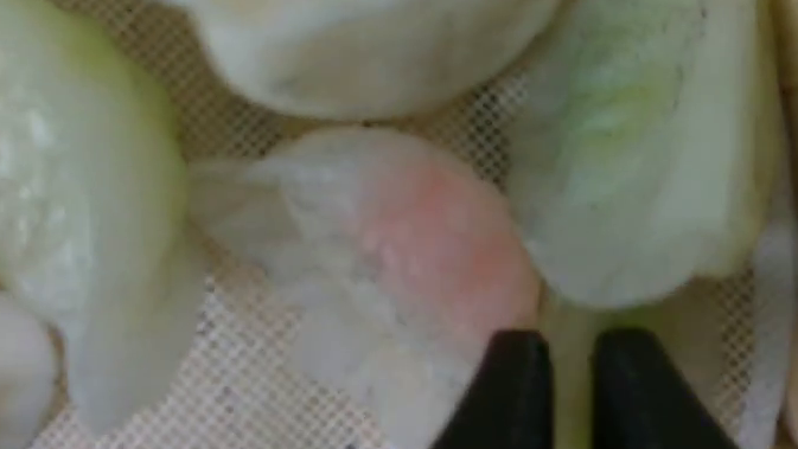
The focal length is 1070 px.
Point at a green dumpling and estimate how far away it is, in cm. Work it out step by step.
Position in the image: (642, 103)
Edge pixels: (534, 45), (774, 72)
Apparent size = √((774 - 534)² + (72 - 45)²) = 242 px
True size ≈ 2.8 cm
Distance = focal length · true size / apparent size = 1070 · 2.8 / 242 = 12.4 cm
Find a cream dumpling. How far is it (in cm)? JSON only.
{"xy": [380, 7], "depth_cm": 11.1}
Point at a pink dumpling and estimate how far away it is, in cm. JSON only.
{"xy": [417, 245], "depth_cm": 12.2}
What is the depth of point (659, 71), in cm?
11.9
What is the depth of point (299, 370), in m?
0.135
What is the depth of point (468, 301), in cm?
12.1
